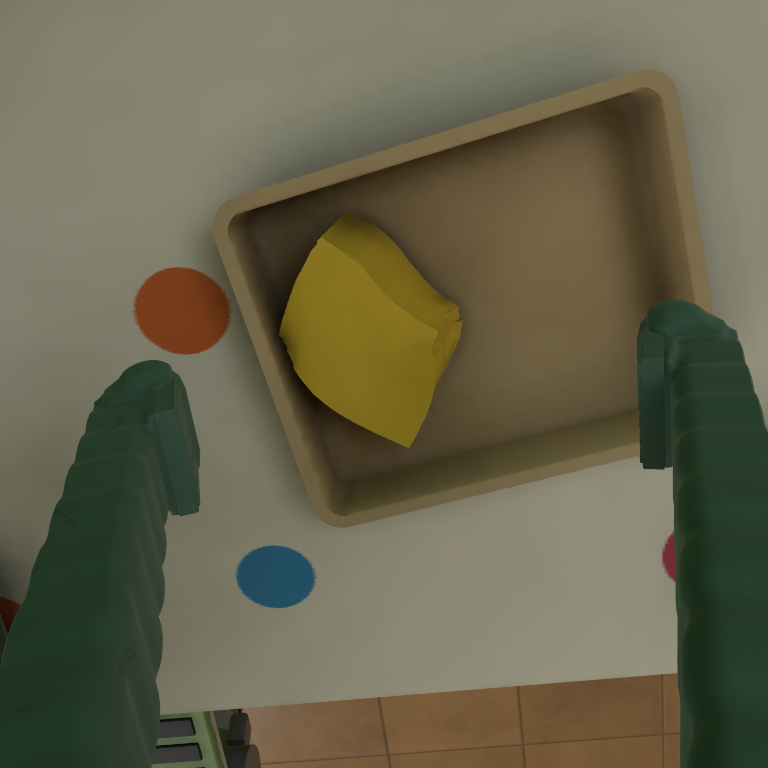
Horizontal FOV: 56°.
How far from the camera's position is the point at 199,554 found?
18.62 inches

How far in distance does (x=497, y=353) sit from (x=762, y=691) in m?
0.339

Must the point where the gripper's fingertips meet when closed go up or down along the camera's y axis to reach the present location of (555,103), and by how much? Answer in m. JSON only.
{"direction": "up", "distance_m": 0.131}

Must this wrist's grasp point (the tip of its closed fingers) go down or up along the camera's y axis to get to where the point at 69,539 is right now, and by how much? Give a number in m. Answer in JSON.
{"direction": "down", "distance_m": 0.028}

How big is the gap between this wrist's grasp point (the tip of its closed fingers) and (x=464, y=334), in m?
0.186

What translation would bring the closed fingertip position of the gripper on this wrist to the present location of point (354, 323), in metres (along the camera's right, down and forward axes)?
(-0.023, -0.032, 0.124)

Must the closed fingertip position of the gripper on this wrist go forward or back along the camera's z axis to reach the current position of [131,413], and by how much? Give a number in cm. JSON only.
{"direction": "back", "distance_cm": 3.1}

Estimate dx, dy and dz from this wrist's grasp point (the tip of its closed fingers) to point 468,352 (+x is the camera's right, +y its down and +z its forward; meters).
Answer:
(0.041, -0.020, 0.183)

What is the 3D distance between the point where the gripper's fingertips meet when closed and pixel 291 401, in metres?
0.163

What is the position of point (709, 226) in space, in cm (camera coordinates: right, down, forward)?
(17.8, -8.6, 39.4)

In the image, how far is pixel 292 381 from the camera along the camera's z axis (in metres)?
0.399

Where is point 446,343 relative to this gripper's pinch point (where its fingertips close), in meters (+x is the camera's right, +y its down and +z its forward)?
(0.026, -0.024, 0.161)

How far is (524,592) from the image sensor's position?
473 mm

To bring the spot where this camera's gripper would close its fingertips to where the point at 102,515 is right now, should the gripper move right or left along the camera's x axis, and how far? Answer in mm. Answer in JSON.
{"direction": "left", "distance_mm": 65}

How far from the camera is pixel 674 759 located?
1.578m

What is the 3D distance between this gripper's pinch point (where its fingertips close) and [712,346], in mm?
90

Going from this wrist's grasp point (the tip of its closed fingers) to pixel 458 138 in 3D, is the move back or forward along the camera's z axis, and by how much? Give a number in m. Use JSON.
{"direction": "forward", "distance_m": 0.103}

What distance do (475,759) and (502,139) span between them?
156.1cm

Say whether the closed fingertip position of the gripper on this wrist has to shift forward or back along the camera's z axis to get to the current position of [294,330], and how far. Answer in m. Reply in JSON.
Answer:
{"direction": "forward", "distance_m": 0.135}

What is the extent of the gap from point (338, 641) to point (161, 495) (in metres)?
0.336
